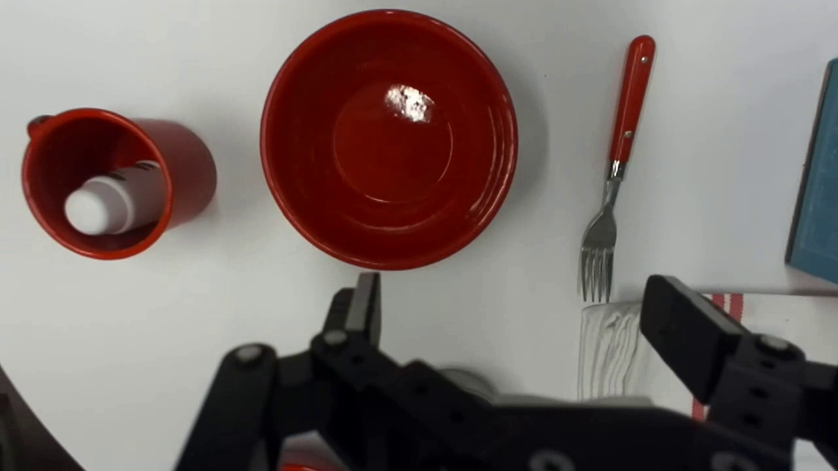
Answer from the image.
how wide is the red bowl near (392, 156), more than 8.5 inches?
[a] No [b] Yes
[a]

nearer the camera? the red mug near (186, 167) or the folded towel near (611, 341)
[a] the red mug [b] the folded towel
[a]

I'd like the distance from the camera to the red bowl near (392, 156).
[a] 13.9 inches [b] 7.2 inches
[a]

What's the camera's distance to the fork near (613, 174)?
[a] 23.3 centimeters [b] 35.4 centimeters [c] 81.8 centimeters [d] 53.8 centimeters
[b]

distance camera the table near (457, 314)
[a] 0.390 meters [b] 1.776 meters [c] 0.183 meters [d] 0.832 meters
[a]

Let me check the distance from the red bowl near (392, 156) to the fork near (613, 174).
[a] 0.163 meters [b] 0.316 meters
[a]

